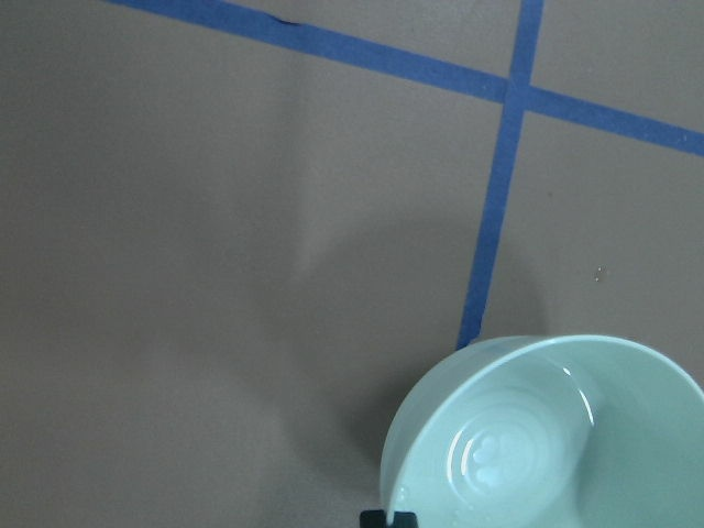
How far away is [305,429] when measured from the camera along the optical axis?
201 mm

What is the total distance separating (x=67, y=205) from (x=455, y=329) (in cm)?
15.1

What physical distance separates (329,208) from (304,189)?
1.2 centimetres

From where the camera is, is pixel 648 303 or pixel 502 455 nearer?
pixel 502 455

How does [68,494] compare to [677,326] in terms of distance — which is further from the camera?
[677,326]

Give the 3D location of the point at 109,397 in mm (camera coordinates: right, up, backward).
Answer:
(-86, -47, -182)

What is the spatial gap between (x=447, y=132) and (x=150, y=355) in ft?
0.455

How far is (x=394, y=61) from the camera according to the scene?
0.190 metres

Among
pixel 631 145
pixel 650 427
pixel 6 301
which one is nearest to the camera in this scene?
pixel 6 301

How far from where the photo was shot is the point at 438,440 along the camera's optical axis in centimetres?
20.2

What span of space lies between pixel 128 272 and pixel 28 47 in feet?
0.255

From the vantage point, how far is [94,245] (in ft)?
0.571

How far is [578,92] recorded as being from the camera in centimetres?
20.9

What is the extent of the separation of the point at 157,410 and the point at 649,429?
184 mm

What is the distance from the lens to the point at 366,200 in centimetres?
19.4

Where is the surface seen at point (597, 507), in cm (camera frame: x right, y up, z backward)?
(9.9, -9.8, -20.5)

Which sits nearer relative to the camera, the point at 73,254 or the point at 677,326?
the point at 73,254

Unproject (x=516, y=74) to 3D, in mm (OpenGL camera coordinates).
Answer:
(65, 76, -202)

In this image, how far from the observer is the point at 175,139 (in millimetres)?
175

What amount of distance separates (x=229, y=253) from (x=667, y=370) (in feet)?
0.536

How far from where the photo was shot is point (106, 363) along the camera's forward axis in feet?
0.590

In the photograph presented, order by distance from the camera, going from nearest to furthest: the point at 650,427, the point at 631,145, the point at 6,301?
the point at 6,301 → the point at 650,427 → the point at 631,145

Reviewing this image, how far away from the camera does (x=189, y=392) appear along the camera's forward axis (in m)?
0.188
